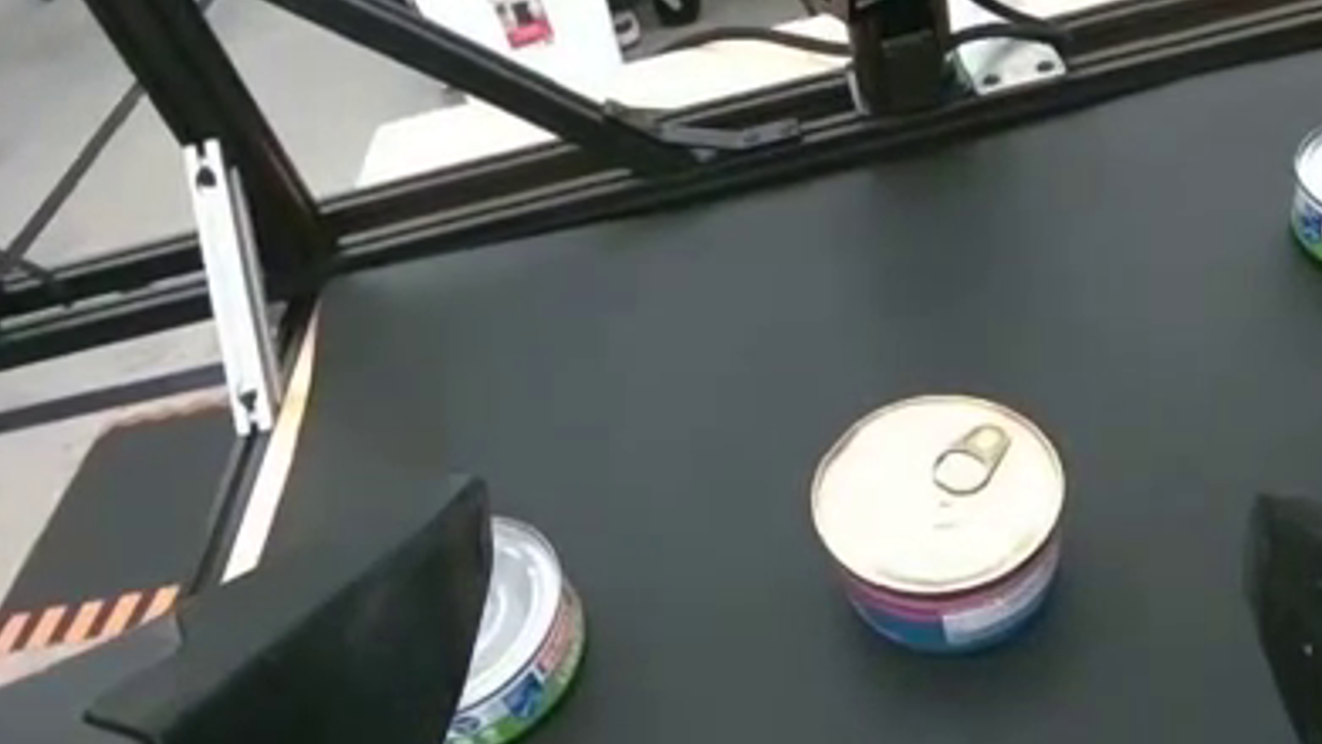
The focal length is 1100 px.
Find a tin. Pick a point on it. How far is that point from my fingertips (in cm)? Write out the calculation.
Where the fingertips would meet: at (881, 525), depth ~ 10.9 cm
Tin: at (941, 478), depth ~ 38.0 cm
Forward = object depth - fingertip depth = 38.0 - 10.9 = 27.1 cm
Right of the fingertips ~ 4.7 cm
Down from the fingertips ~ 3.0 cm
Straight-line distance = sqrt(forward**2 + right**2 + down**2) = sqrt(27.1**2 + 4.7**2 + 3.0**2) = 27.7 cm
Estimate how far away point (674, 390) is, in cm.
50.0
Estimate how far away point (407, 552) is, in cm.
8.7
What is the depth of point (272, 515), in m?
0.500
